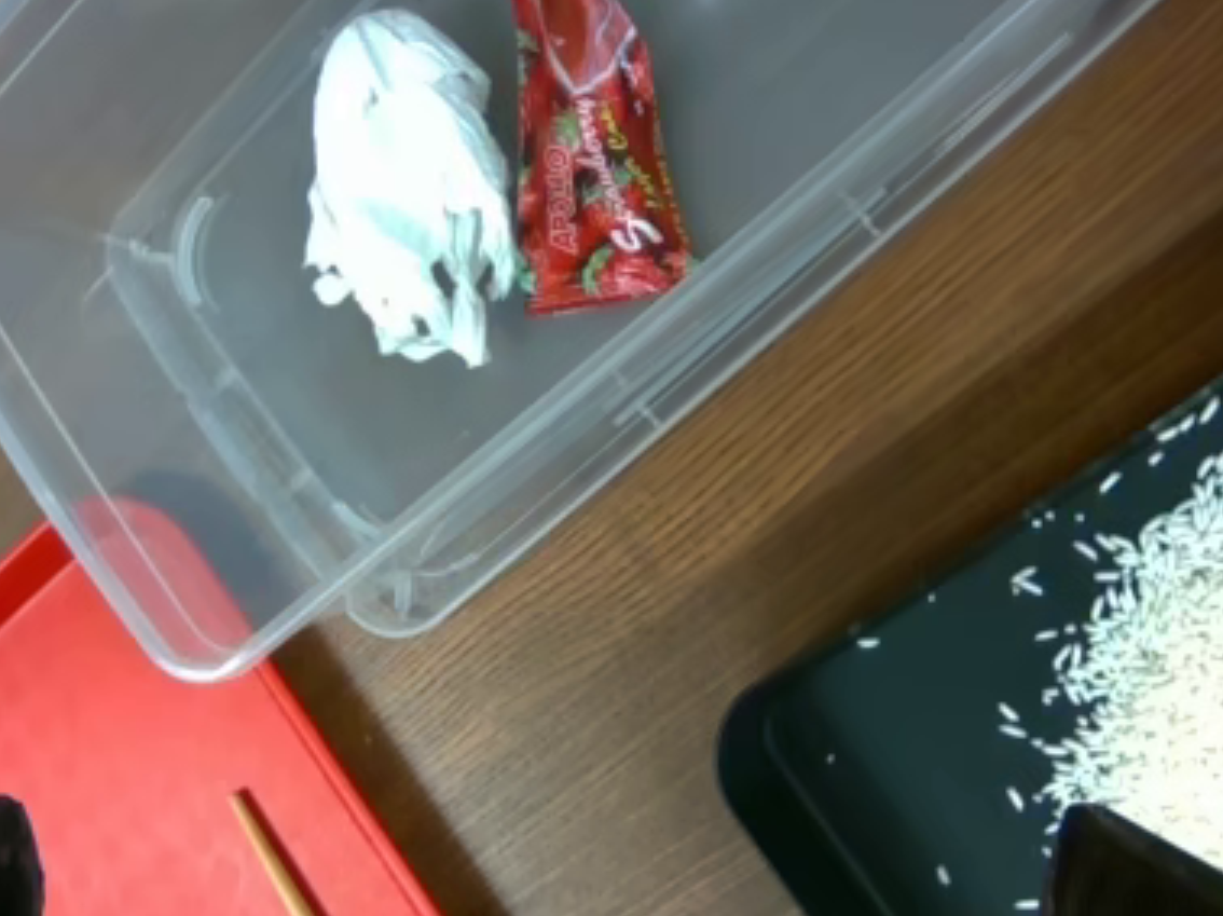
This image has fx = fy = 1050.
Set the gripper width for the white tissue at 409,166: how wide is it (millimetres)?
61 mm
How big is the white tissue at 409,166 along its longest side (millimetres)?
Maybe 100 mm.
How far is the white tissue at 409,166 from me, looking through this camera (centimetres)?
I'd estimate 31.8 cm.
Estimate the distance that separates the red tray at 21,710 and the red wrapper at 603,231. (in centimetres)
~28.2 cm
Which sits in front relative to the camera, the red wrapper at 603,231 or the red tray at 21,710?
The red wrapper, it seems.
